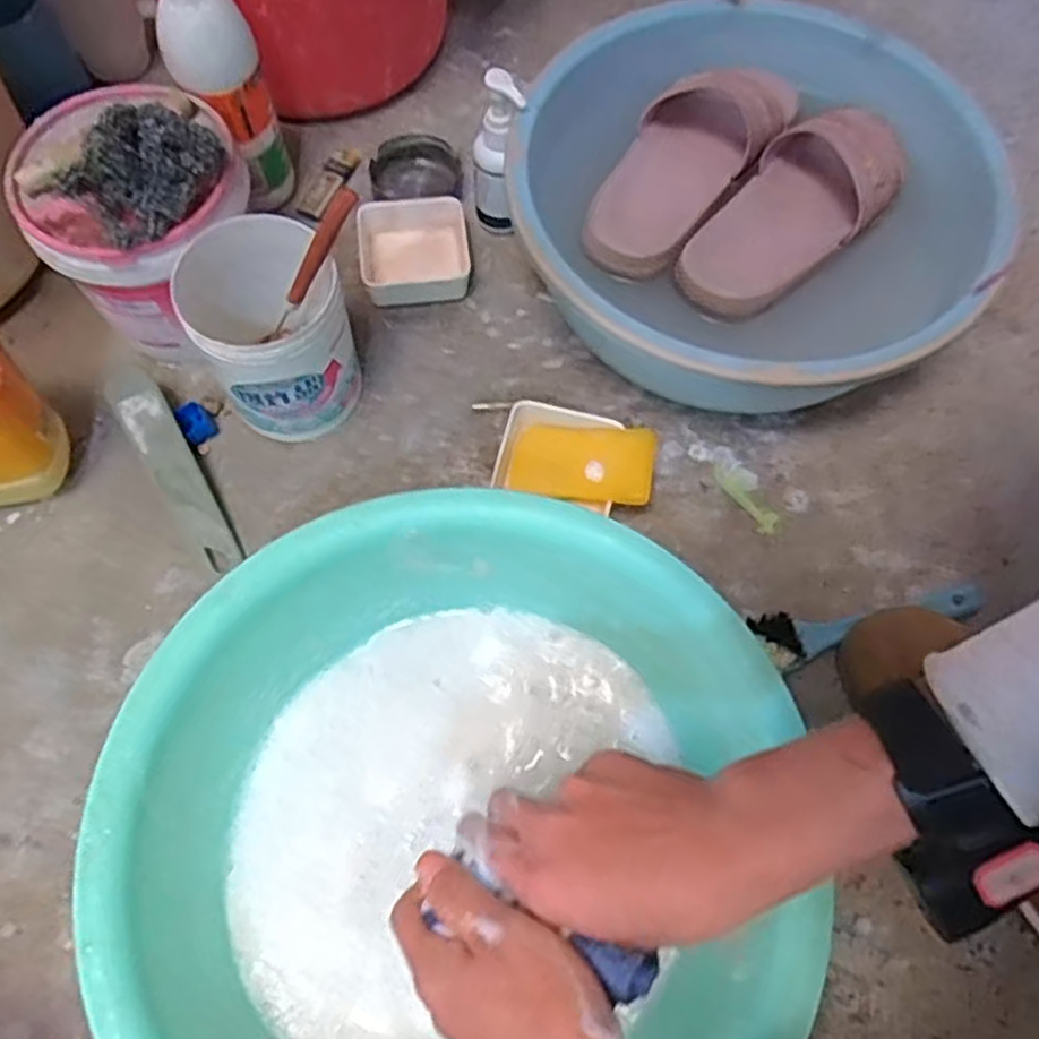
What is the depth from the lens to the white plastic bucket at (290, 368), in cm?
61.2
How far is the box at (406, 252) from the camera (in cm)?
70.1
